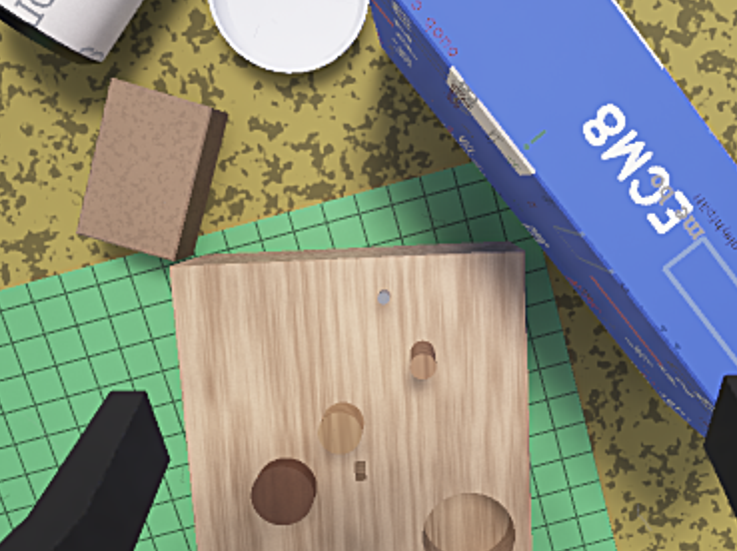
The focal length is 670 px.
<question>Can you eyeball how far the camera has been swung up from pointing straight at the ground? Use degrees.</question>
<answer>9°</answer>
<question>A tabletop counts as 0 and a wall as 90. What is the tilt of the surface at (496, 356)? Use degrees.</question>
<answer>0°</answer>
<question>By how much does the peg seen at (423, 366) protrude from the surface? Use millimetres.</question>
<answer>19 mm</answer>
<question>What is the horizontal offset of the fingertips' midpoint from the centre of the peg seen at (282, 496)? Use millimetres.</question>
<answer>87 mm</answer>
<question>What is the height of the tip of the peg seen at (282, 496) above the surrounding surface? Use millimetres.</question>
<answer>8 mm</answer>
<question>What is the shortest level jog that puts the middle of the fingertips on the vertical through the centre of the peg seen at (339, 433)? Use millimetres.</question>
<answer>54 mm</answer>
